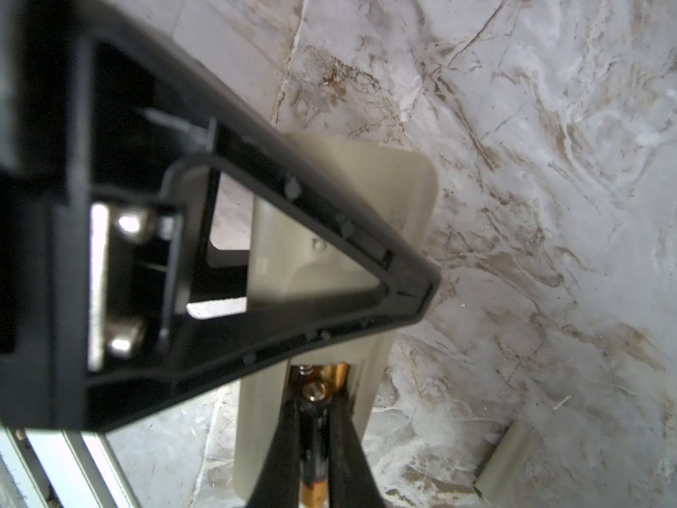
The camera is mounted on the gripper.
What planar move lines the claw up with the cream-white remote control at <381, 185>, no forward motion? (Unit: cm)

right: 1.7 centimetres; up: 7.0 centimetres

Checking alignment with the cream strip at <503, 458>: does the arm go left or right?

right

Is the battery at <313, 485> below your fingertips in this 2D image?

yes

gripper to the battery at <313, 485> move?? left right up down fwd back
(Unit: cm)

right: 0.1 centimetres; down: 1.2 centimetres; back: 1.4 centimetres

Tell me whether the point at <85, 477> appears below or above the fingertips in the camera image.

below

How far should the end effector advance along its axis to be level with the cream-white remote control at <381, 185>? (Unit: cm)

0.6 centimetres

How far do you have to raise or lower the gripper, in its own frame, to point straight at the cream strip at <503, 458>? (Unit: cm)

down: 13.8 centimetres

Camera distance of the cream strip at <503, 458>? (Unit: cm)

21.3 centimetres

